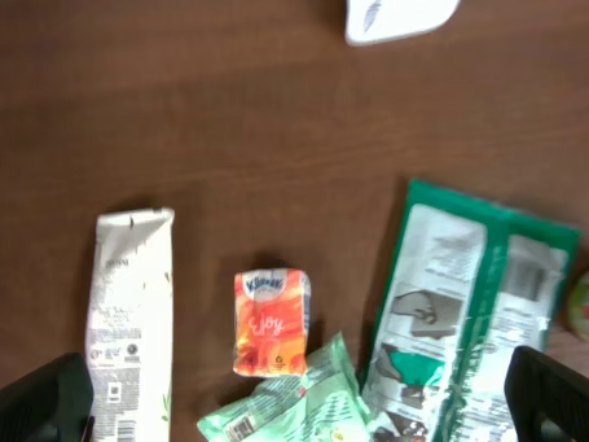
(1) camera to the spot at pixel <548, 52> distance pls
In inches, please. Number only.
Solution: 13.9
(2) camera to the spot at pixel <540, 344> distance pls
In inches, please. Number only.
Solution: 12.8
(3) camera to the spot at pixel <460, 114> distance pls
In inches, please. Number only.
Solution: 13.8
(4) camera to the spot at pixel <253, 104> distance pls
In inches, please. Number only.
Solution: 13.9
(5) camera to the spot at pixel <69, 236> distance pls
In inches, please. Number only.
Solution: 13.6
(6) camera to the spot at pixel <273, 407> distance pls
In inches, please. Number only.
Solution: 12.0
